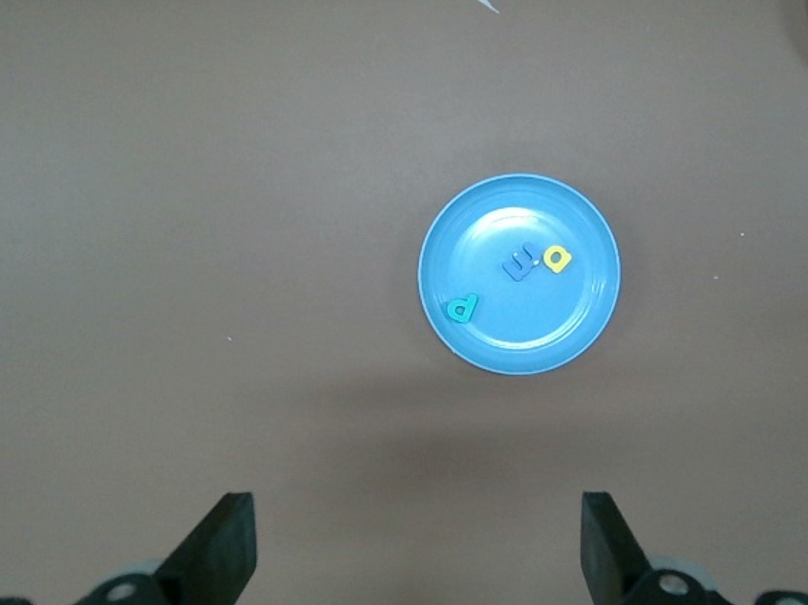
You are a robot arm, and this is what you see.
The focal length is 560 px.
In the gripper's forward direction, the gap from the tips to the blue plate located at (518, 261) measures 15.7 in.
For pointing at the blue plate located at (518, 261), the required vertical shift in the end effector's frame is up.
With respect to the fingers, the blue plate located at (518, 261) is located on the right.
